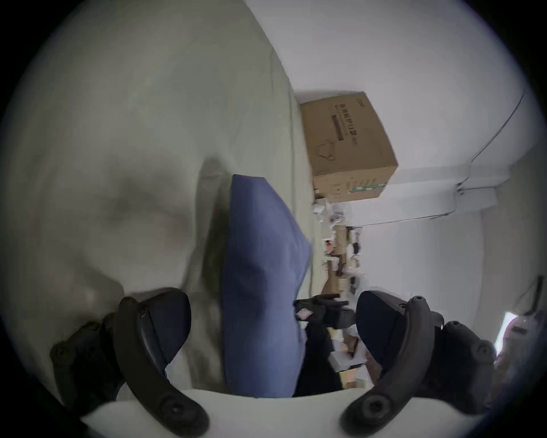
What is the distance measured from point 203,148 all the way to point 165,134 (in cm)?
3.4

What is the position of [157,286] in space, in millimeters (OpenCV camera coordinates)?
(-58, 34, 64)

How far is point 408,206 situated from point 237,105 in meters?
3.305

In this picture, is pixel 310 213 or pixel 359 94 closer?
pixel 310 213

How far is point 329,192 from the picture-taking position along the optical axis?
1037 millimetres

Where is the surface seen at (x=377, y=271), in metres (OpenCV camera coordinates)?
(1.930, 0.959, 2.524)

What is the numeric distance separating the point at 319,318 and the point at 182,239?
0.790 feet

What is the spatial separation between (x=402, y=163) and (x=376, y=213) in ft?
3.861

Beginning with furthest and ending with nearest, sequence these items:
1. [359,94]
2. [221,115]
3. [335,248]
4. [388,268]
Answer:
[388,268] > [335,248] > [359,94] > [221,115]

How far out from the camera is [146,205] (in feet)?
0.210

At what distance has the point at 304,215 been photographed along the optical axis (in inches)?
18.54

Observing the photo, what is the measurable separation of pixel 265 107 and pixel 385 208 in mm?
2997

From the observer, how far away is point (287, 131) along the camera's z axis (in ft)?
1.316

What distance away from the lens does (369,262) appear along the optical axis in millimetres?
2622

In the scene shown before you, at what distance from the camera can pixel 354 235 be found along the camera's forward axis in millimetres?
2727

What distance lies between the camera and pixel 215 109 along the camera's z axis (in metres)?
0.120

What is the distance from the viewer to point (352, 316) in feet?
0.697

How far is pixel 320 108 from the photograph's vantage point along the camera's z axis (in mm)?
893

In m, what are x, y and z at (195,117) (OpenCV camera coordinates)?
(-0.059, -0.077, 0.098)

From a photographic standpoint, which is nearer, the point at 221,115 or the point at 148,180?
the point at 148,180

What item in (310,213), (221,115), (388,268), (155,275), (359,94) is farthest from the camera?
(388,268)

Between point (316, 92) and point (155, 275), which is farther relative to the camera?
point (316, 92)

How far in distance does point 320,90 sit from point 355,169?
0.621 meters
